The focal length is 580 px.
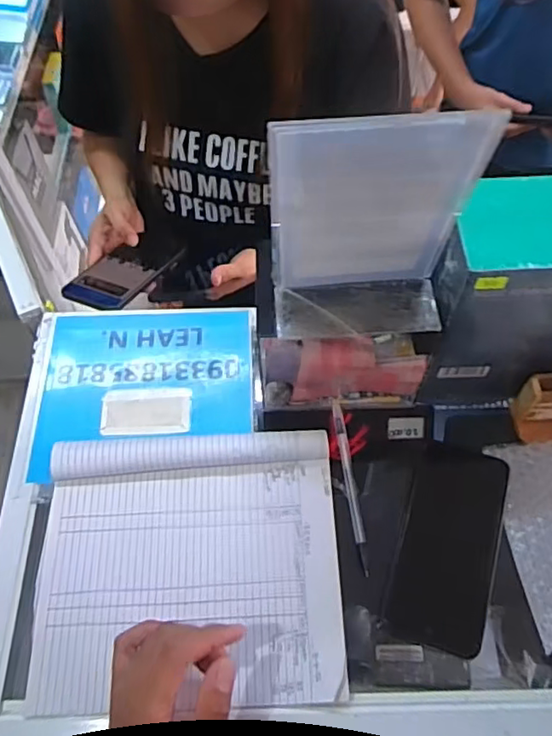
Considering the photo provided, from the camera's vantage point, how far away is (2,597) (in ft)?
1.535

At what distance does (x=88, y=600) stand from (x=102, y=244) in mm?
428

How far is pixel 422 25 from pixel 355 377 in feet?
2.884

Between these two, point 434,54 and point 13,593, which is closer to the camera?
point 13,593

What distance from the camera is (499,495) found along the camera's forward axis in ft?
1.623

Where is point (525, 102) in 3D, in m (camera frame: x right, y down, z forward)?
(0.440, -0.469, 1.017)

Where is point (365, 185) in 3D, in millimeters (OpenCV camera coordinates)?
(55, -113, 355)

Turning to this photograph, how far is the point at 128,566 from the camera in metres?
0.486

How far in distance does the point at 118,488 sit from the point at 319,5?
0.526 metres

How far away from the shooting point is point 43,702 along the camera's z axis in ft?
1.422

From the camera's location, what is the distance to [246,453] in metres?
0.510

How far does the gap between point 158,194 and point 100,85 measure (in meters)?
0.158

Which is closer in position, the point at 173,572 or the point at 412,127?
the point at 412,127

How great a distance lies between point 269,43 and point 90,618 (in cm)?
59.8

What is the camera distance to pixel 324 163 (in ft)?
1.095

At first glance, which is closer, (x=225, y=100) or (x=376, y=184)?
(x=376, y=184)

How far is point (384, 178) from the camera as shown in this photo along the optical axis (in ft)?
1.145

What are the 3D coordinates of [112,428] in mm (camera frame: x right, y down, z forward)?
(-155, 58, 547)

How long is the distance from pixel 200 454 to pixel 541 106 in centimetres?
90.6

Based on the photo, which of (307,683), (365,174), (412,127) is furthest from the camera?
(307,683)

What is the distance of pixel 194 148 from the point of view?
2.326 ft

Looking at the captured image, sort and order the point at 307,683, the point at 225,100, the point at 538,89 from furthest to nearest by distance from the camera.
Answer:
the point at 538,89
the point at 225,100
the point at 307,683

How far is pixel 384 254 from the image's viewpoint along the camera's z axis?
431 mm
